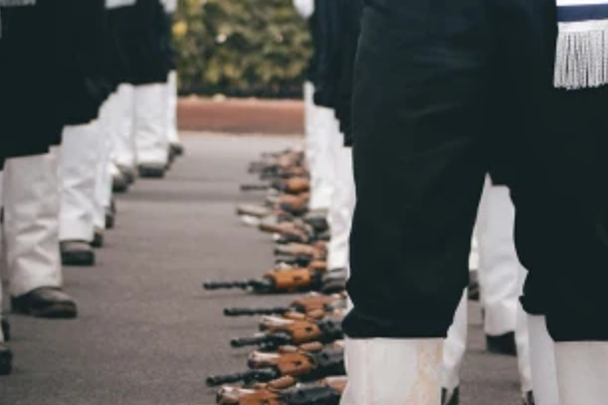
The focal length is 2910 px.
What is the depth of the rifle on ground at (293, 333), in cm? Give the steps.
Opposite edges: (230, 340), (341, 330)
Actual span: about 34.7 cm
Span in pixels = sqrt((341 - 230)^2 + (340 - 330)^2) = 111 px
Depth = focal length * actual span / span in pixels = 2910 * 34.7 / 111 = 909.7 cm
